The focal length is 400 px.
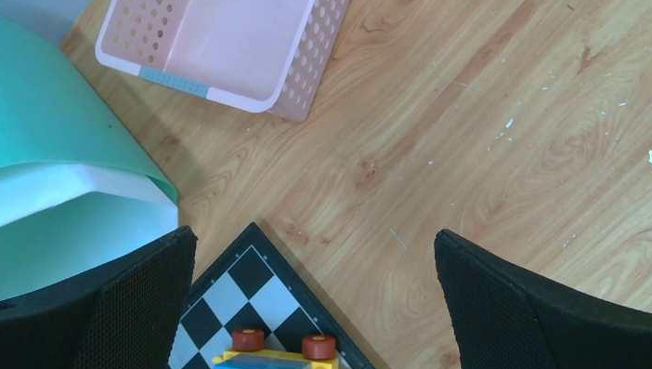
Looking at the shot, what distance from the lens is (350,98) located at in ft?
1.240

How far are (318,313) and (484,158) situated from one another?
19.0cm

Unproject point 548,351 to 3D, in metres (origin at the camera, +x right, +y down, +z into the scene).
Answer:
(0.042, 0.032, 0.077)

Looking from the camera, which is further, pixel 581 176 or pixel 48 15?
pixel 48 15

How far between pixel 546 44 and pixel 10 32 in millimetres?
501

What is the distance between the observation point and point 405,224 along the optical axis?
13.67 inches

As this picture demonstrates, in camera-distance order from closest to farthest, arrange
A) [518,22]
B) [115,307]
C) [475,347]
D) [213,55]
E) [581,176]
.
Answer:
[115,307]
[475,347]
[581,176]
[518,22]
[213,55]

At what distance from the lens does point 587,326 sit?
0.066 meters

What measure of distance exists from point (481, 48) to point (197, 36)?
0.298 metres

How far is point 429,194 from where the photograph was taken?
0.344 meters

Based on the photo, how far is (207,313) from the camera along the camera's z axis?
0.373m

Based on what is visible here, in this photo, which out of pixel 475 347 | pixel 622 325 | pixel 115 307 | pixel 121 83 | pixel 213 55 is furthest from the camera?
pixel 121 83

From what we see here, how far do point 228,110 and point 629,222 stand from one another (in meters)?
0.363

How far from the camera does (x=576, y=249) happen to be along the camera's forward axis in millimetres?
305

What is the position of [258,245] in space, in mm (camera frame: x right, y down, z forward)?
(-62, 56, 366)

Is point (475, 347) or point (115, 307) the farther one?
point (475, 347)

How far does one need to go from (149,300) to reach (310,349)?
231 mm

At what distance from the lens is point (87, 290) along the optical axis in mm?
84

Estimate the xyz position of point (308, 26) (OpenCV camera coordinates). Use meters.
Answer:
(-0.014, -0.126, 0.320)

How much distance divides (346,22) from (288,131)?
4.71 inches

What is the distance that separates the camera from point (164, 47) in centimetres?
44.4

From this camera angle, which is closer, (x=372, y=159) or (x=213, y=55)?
(x=372, y=159)

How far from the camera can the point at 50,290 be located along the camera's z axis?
0.277 ft
